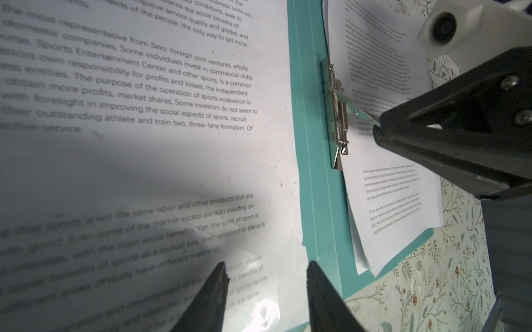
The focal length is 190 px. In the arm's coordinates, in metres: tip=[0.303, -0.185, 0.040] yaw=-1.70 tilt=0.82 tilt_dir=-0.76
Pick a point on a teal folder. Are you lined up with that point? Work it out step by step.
Teal folder: at (322, 188)
Where the gripper would land, going straight down: (242, 260)
Offset right in the image: about 0.072 m
Offset up in the image: about 0.043 m
Image right, in the arm's axes = (cos(yaw), sin(yaw)) = (cos(-1.70), sin(-1.70)) = (-0.129, -0.992)
Image up, in the arm's axes = (-sin(yaw), cos(yaw)) = (0.992, -0.129)
Move = offset right * image right + offset up * image up = 0.072 * (-0.129, -0.992) + 0.043 * (0.992, -0.129) = (0.033, -0.077) m
New position = tip + move = (0.303, -0.185) + (0.033, -0.077) = (0.336, -0.262) m
Length of the move = sqrt(0.033^2 + (-0.077)^2) = 0.084 m
Lined up (within 0.02 m)? 0.084 >= 0.02, so no
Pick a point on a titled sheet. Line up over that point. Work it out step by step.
Titled sheet: at (377, 53)
Where the gripper would land, going straight down: (242, 260)
Offset right in the image: about 0.179 m
Offset up in the image: about 0.205 m
Image right, in the arm's axes = (cos(yaw), sin(yaw)) = (cos(-1.70), sin(-1.70)) = (-0.129, -0.992)
Image up, in the arm's axes = (-sin(yaw), cos(yaw)) = (0.992, -0.129)
Move = offset right * image right + offset up * image up = 0.179 * (-0.129, -0.992) + 0.205 * (0.992, -0.129) = (0.180, -0.204) m
New position = tip + move = (0.303, -0.185) + (0.180, -0.204) = (0.483, -0.389) m
Length of the move = sqrt(0.180^2 + (-0.204)^2) = 0.272 m
Lined up before moving (within 0.02 m)? 0.272 >= 0.02, so no
